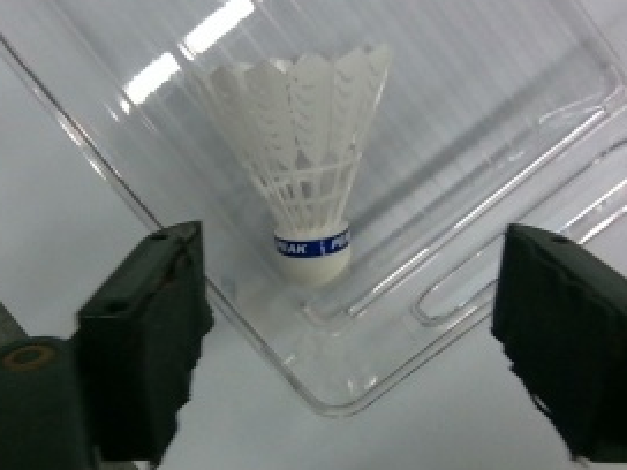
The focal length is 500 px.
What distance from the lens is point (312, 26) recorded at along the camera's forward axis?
0.613ft

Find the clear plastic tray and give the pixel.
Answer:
(556, 114)

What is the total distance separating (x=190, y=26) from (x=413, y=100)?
3.47 inches

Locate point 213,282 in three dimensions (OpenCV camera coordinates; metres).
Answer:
(-0.039, 0.019, 0.196)

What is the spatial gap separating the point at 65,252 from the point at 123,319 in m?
0.15

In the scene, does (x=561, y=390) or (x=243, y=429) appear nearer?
(x=561, y=390)

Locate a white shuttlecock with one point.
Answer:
(307, 162)

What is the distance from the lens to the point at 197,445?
0.657ft

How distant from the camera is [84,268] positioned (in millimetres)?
197

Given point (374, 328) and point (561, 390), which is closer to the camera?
point (561, 390)

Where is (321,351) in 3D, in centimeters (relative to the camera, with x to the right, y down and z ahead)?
(0.3, 4.6, 19.8)

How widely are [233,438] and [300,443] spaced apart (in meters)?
0.03

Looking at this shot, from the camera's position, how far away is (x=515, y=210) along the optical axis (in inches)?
7.63

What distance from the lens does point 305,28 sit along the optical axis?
0.613 feet

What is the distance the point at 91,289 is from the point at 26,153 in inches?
2.29

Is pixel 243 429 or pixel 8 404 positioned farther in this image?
pixel 243 429

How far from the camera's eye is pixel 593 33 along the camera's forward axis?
0.19m

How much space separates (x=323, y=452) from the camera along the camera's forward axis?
20.1cm

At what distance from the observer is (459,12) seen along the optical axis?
187 millimetres
